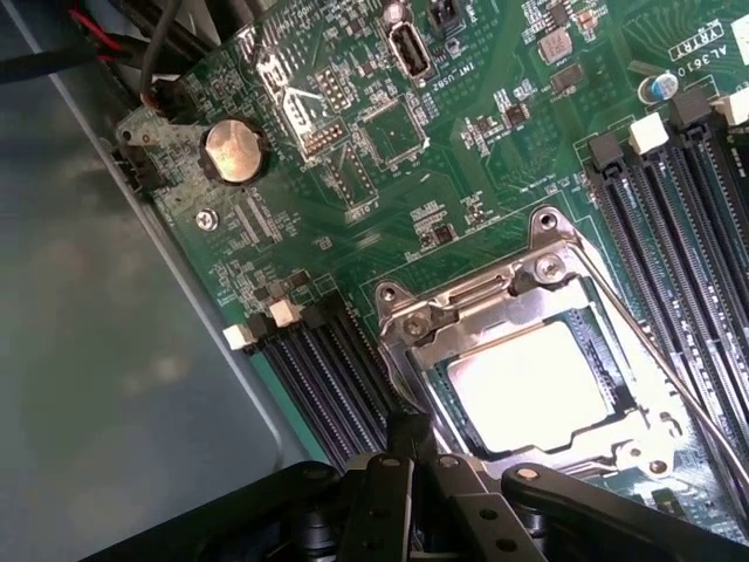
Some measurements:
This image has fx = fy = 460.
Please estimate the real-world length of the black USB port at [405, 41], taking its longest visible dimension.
1.5 cm
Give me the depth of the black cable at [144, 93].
12.8 cm
